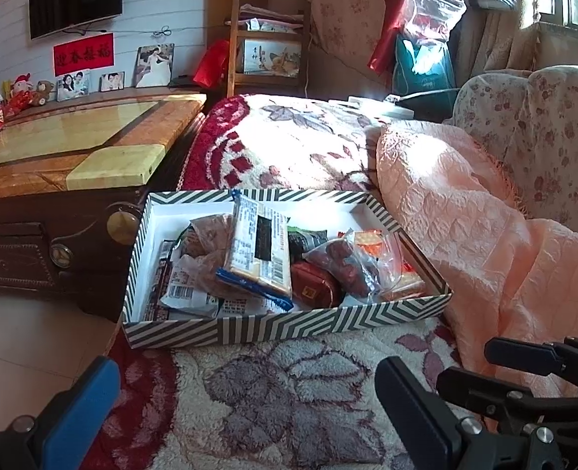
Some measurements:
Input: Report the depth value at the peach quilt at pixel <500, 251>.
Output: 33.3 centimetres
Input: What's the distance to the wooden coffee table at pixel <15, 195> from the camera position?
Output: 43.7 centimetres
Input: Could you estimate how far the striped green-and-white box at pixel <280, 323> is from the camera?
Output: 24.4 centimetres
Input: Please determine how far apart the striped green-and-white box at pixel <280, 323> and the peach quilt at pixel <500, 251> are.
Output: 30.5 centimetres
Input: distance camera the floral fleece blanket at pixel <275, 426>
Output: 19.0 centimetres
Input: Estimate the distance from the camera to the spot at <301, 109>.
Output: 59.2 centimetres
